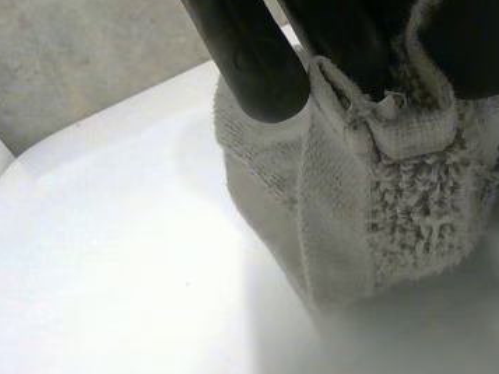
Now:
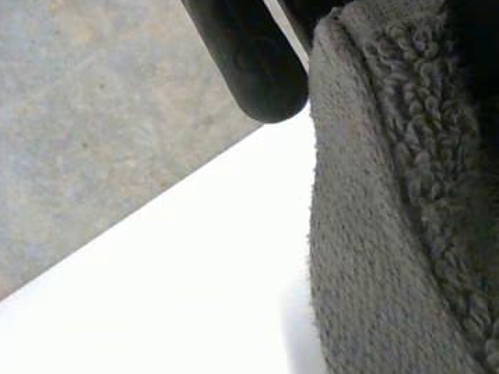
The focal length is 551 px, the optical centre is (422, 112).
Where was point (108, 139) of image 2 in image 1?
[168, 19]
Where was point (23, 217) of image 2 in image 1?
[104, 64]
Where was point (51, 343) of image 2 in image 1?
[132, 141]
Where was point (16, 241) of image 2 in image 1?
[98, 80]
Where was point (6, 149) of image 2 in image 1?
[99, 14]
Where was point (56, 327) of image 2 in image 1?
[134, 133]
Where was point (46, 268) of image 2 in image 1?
[116, 102]
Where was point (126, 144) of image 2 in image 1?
[180, 25]
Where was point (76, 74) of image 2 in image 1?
out of view
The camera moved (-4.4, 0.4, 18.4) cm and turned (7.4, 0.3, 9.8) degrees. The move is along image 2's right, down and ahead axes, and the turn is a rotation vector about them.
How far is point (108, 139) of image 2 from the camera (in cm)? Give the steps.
Same point in image 1: (168, 19)
Lens distortion: small
Without the rotation = (168, 19) rotated by (-7.4, -0.3, -9.8) degrees = (161, 135)
Shift in x = 161 - 108 = 53 px
Pixels from centre = 161 - 422 = -261 px
Depth = (focal length * move right - pixels from centre * move ahead) / shift = (551 * (-4.4) - (-261) * 18.4) / 53 = (-2424.4 - (-4802.4)) / 53 = 2378 / 53 = 44.9 cm
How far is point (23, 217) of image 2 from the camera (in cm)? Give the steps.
Same point in image 1: (104, 64)
Lens distortion: too large to triangulate
Depth by eye: about 42.9 cm
